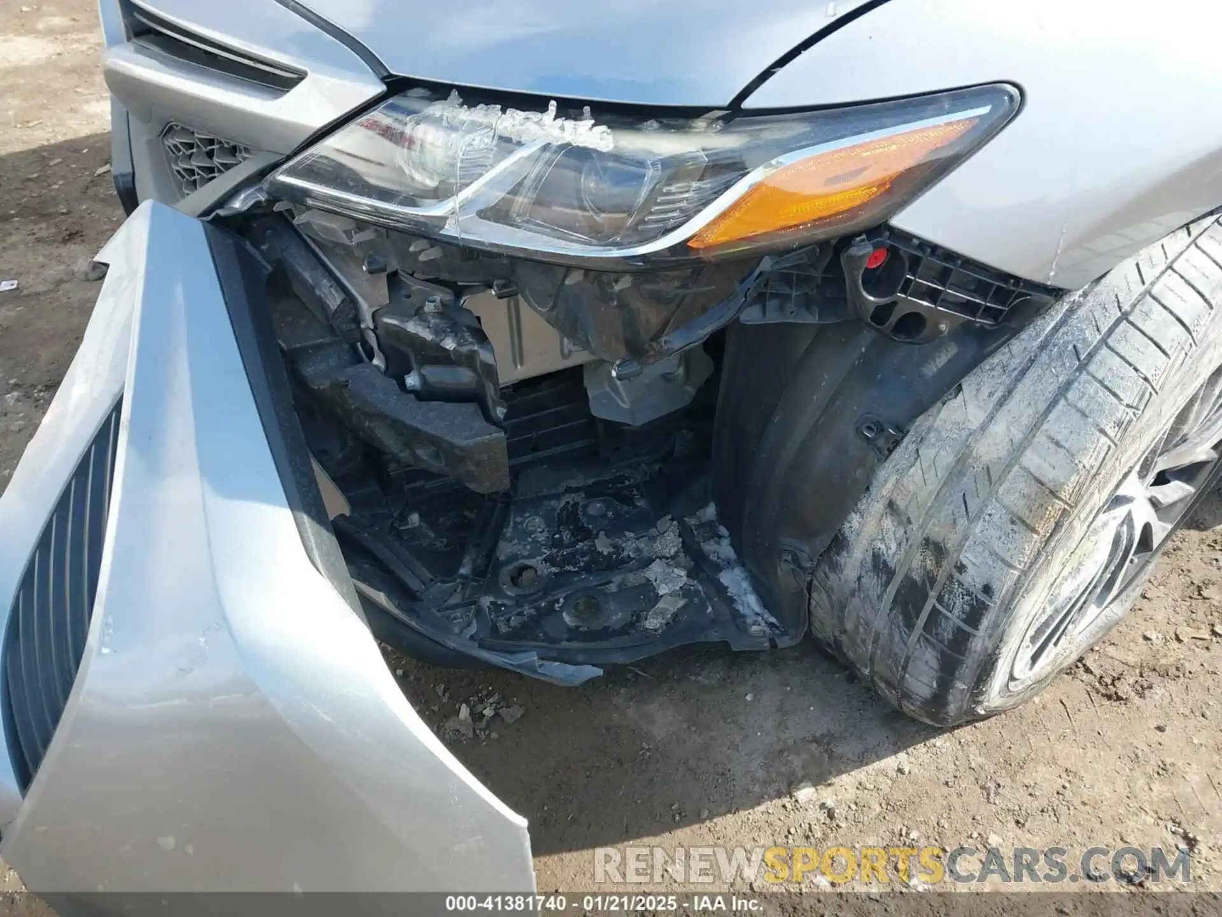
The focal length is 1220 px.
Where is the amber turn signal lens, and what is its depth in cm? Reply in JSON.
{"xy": [827, 183], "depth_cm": 97.3}
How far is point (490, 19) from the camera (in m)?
1.035
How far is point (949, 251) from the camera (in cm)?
101.4
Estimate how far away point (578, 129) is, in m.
0.997
